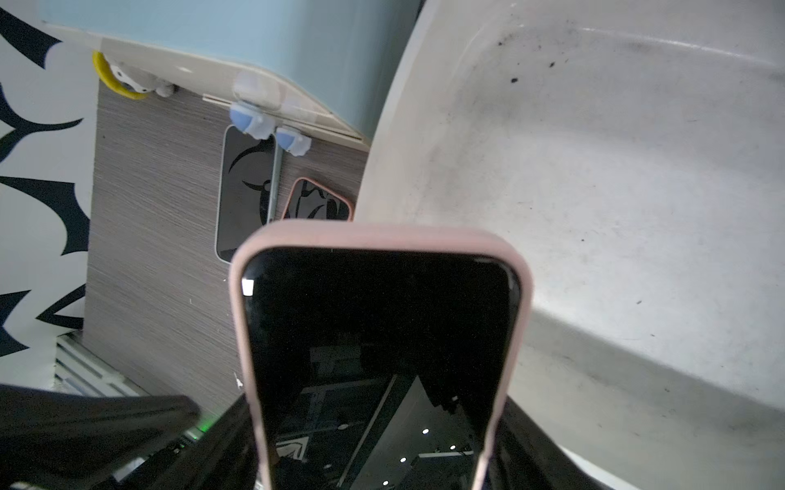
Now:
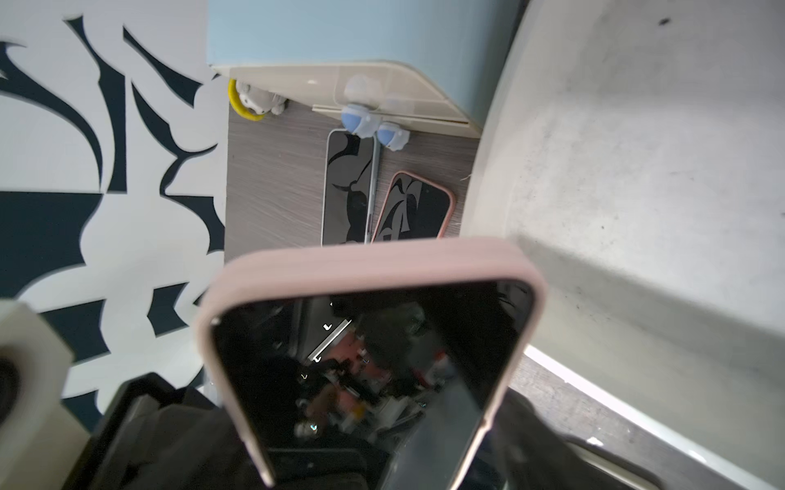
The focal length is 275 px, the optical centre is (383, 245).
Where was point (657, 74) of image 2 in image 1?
[509, 121]
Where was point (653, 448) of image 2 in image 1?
hidden
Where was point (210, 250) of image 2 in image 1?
[67, 250]
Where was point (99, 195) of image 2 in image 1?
out of view
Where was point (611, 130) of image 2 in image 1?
[478, 162]
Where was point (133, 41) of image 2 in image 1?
out of view
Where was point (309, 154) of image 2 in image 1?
[204, 147]
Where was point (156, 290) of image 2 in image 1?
out of view
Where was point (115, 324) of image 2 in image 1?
out of view
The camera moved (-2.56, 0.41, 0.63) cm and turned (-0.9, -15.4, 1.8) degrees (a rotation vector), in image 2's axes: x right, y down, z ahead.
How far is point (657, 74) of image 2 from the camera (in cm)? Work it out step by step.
In image 1: (509, 121)
Lens distortion: small, but non-square pixels can throw off triangulation
Depth by eye: about 18.1 cm
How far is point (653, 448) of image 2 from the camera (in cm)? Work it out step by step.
In image 1: hidden, so can't triangulate
Depth by eye: about 21.4 cm
